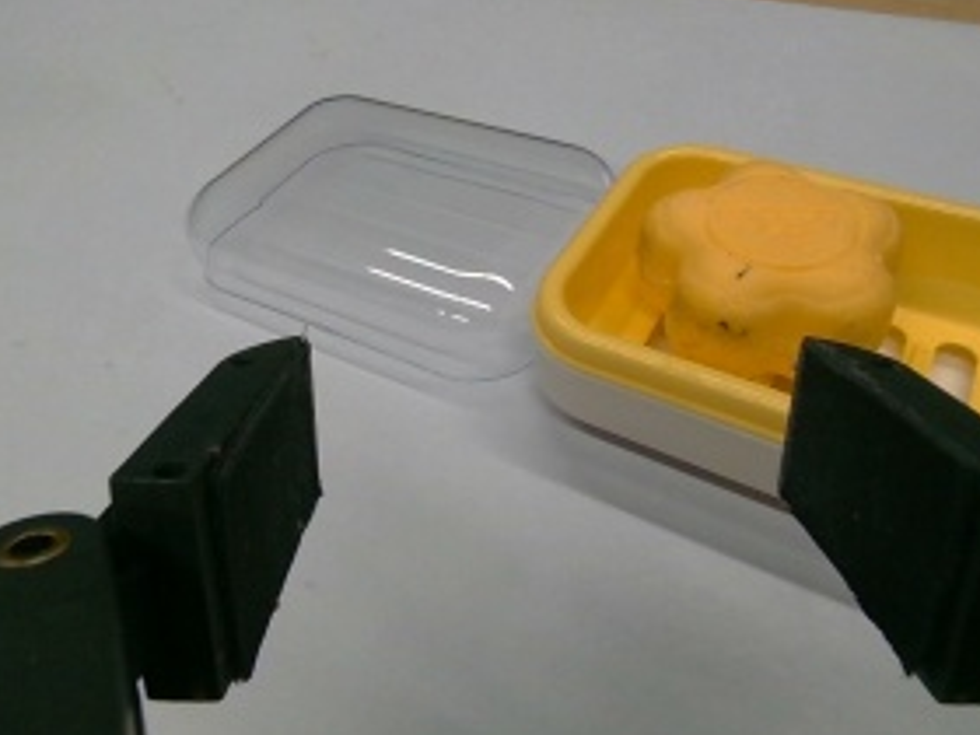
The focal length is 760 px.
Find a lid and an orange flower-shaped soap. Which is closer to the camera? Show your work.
Lid: pixel (386, 225), depth ~ 27.3 cm
Orange flower-shaped soap: pixel (768, 246), depth ~ 17.9 cm
Compare the depths: 17.9 < 27.3
Answer: orange flower-shaped soap
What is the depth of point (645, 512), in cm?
18.7
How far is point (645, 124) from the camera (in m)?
0.305
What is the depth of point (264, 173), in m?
0.303
